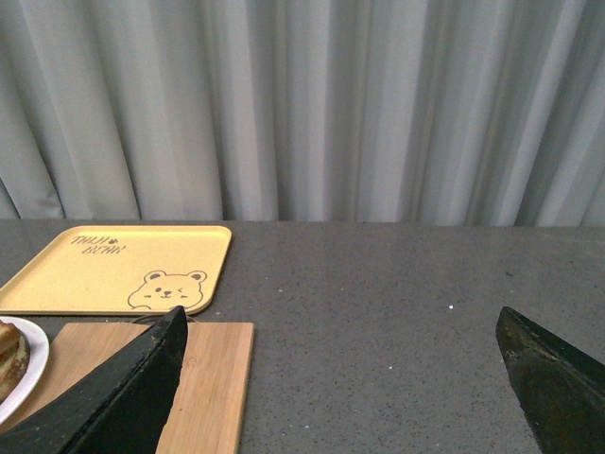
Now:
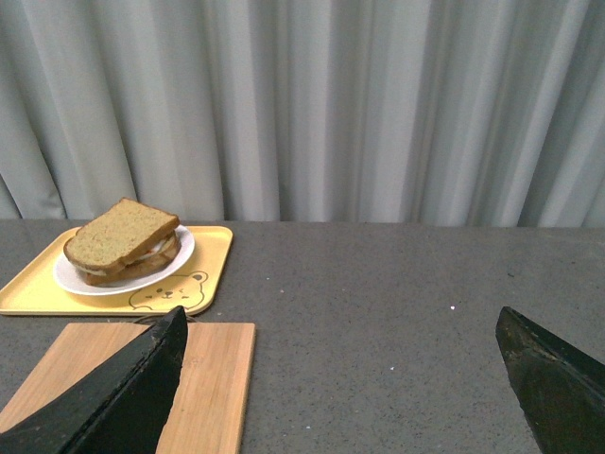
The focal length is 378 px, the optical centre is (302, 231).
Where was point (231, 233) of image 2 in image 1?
[229, 232]
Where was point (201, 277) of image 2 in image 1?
[200, 277]
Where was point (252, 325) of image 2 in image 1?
[251, 325]
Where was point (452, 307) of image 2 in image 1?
[450, 307]
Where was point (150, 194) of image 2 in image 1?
[149, 194]
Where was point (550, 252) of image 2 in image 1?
[548, 251]
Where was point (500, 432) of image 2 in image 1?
[498, 431]
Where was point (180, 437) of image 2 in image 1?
[178, 436]
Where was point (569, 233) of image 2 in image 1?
[567, 232]
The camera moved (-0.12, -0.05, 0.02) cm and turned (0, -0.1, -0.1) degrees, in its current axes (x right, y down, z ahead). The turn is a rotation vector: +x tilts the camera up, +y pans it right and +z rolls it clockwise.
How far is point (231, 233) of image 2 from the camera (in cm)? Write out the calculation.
Match in image 1: (229, 232)
Lens distortion: small
Corrected for the turn = (229, 232) rotated by (0, 0.1, 0.1) degrees = (230, 232)
Disparity in x = 230 - 231 = -1 px, too small to triangulate
Depth ≈ 68.4 cm
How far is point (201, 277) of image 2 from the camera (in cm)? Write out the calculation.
Match in image 1: (200, 277)
Lens distortion: small
Corrected for the turn = (200, 277) rotated by (0, 0.1, 0.1) degrees = (201, 277)
Disparity in x = 201 - 201 = 0 px, too small to triangulate
Depth ≈ 58.1 cm
